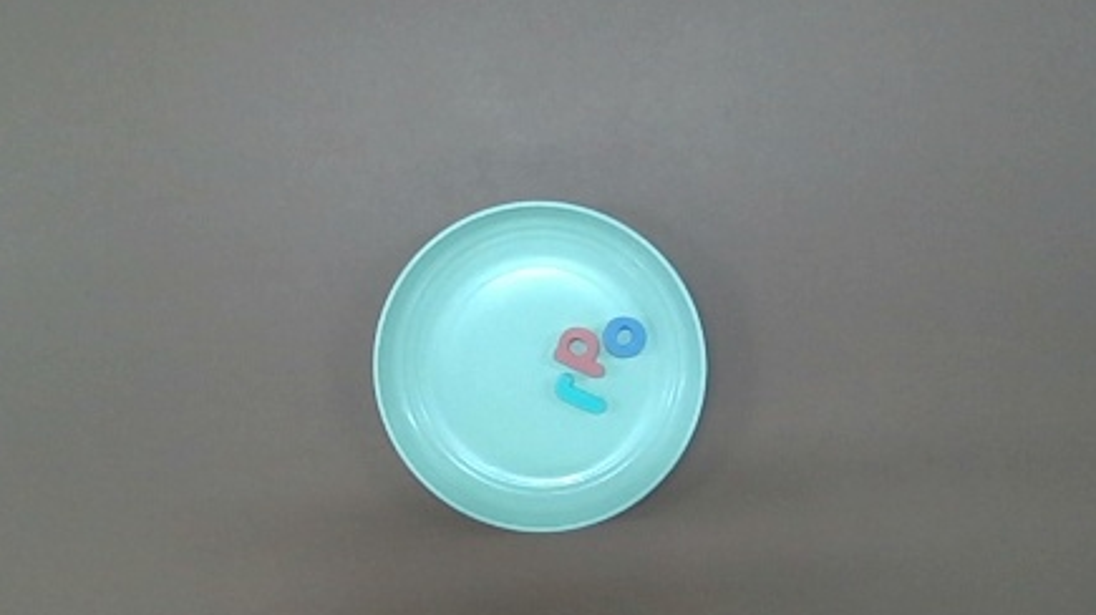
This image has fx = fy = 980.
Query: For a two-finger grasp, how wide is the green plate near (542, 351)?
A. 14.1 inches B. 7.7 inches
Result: B.
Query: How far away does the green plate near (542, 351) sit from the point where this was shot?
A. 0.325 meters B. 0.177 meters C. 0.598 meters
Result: C.
